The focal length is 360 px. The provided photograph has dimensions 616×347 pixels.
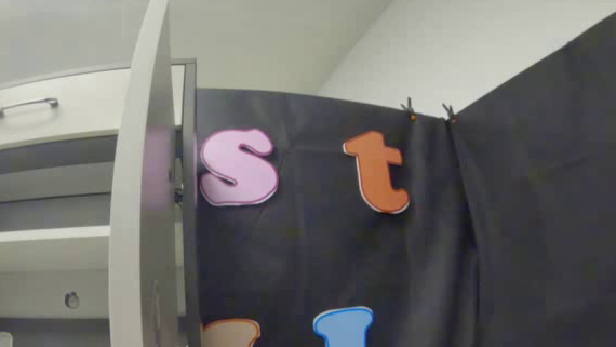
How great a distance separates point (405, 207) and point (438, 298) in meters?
0.286

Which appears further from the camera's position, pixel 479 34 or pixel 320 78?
pixel 320 78

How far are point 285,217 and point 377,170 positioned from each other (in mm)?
312

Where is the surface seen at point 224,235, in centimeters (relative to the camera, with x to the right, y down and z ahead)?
(-18.8, 15.5, 75.2)

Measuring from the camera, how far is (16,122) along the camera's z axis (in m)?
0.407

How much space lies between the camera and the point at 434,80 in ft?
4.575

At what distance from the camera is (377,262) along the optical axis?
32.10 inches

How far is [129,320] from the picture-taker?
4.62 inches

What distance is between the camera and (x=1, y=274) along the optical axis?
0.500 m

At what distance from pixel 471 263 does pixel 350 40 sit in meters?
1.739

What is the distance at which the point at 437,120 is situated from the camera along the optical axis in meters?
1.162

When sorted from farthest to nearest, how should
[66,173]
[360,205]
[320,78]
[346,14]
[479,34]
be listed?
1. [320,78]
2. [346,14]
3. [479,34]
4. [360,205]
5. [66,173]

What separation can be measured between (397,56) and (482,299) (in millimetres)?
1371

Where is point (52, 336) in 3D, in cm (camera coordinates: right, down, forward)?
(-51.3, 34.1, 48.2)

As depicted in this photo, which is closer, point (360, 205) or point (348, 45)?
point (360, 205)

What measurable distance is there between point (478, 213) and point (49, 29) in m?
2.145

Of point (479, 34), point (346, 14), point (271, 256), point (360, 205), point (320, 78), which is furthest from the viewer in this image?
point (320, 78)

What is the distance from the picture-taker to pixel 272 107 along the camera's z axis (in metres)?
1.000

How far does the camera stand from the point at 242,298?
0.693 meters

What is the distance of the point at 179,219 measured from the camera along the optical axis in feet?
1.328

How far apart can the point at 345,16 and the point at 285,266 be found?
177.9 cm

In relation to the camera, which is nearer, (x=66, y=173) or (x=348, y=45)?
(x=66, y=173)

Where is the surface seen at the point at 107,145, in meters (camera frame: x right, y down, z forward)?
(-0.299, -0.065, 0.471)
